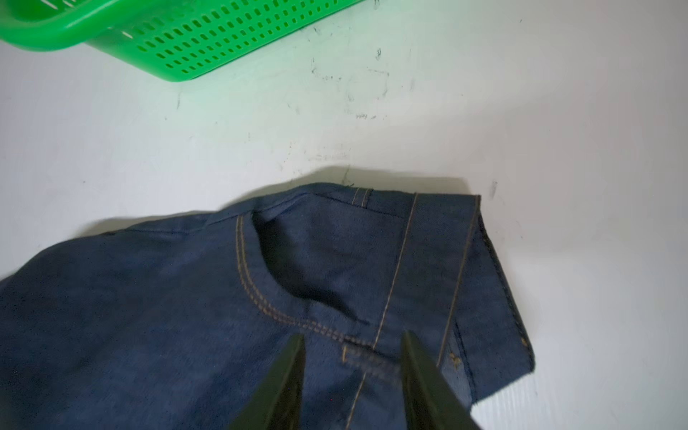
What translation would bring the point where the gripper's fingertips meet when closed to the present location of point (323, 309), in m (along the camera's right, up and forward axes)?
(-0.017, -0.010, 0.060)

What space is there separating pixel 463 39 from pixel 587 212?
15.8cm

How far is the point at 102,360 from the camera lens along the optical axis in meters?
0.155

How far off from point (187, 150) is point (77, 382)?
0.548 feet

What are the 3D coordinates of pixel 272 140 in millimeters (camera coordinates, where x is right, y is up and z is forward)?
(-69, 55, 209)

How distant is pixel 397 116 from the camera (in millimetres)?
199

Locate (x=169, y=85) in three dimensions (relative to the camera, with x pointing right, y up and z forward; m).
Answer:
(-0.172, 0.108, 0.226)

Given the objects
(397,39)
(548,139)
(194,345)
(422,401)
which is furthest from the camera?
(397,39)

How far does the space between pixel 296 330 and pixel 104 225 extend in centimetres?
20.7

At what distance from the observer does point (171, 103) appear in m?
0.224

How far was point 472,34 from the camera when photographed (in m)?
0.201

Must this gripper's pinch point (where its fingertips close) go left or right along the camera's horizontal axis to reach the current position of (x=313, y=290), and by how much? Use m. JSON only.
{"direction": "left", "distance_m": 0.025}

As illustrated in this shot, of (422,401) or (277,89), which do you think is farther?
(277,89)

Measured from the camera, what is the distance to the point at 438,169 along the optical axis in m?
0.191

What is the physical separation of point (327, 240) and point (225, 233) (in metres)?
0.076

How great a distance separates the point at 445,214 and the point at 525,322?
0.096 m

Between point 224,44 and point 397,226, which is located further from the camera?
point 224,44

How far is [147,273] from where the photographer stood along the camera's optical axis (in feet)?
0.599

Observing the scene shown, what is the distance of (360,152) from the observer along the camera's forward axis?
0.199 m

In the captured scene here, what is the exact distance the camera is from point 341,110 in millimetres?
205

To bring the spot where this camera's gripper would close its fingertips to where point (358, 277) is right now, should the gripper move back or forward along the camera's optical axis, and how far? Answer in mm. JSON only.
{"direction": "forward", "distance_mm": 66}

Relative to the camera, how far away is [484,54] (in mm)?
198

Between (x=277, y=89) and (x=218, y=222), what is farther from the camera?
(x=277, y=89)

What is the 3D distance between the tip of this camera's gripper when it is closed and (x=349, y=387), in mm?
77

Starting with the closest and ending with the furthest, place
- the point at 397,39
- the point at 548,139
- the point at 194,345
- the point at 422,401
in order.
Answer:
the point at 422,401
the point at 194,345
the point at 548,139
the point at 397,39

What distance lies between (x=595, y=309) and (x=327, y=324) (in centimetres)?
18.7

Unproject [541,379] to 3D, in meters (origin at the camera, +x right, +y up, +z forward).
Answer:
(0.132, -0.112, 0.168)
